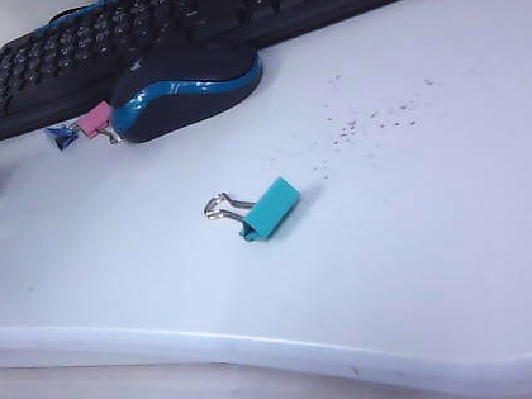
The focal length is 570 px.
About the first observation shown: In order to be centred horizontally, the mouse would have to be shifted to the right.
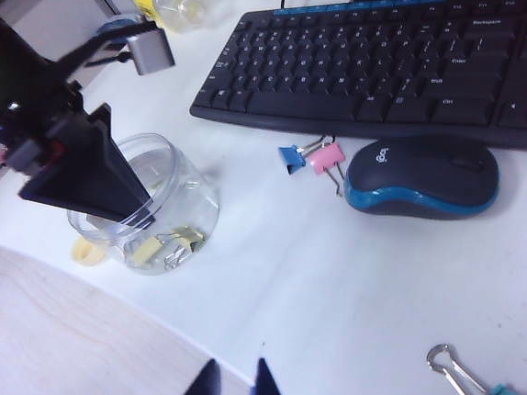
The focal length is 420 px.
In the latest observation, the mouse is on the right.
